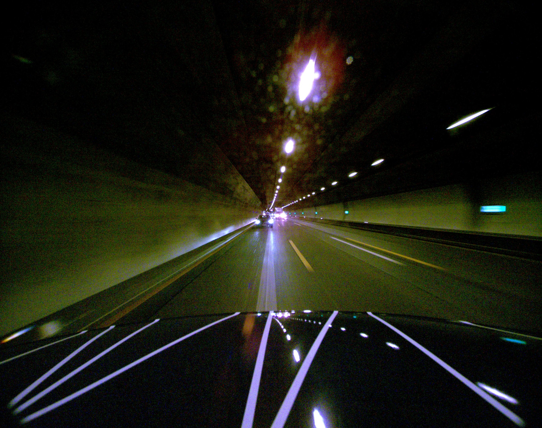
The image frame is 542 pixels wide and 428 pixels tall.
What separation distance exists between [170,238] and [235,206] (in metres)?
12.9

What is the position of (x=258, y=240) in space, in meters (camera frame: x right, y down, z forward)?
(-0.87, 1.56, 11.96)

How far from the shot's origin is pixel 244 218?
2544 cm

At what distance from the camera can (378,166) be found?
14.4 m

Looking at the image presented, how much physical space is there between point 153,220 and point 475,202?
1658 centimetres

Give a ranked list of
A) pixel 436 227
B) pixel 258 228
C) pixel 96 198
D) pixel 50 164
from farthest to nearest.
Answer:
1. pixel 258 228
2. pixel 436 227
3. pixel 96 198
4. pixel 50 164

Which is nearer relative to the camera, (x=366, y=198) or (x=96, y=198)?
(x=96, y=198)

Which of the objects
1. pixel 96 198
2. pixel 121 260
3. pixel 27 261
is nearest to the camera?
pixel 27 261

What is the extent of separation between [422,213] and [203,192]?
16467 millimetres

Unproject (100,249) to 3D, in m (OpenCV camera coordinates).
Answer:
(-3.69, 0.71, 4.08)

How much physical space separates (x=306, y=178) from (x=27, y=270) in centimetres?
1938

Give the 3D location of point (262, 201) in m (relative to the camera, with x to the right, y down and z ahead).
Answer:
(-2.71, -4.16, 56.27)

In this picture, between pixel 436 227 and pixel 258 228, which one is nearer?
pixel 436 227

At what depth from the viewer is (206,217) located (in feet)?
35.9

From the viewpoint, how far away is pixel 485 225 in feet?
34.9

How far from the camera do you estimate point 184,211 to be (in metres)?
8.20

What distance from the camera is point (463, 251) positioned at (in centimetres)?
706

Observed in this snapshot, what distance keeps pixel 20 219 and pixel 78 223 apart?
872mm

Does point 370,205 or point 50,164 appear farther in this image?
point 370,205

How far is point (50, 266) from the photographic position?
3.16m

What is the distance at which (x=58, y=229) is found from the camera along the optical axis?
336 centimetres

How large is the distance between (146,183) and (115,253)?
223cm

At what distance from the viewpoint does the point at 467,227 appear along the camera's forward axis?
11.5m
